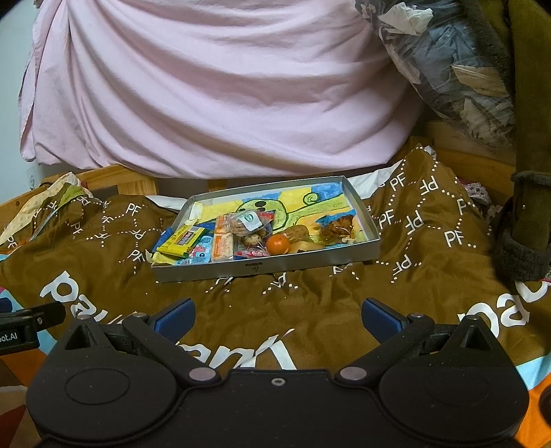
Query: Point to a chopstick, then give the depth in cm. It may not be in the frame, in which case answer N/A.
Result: N/A
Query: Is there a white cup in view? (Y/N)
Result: N.
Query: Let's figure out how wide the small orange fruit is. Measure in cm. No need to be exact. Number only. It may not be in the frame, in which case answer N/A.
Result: 3
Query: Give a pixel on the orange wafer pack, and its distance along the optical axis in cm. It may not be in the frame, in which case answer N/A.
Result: (223, 246), 40 cm
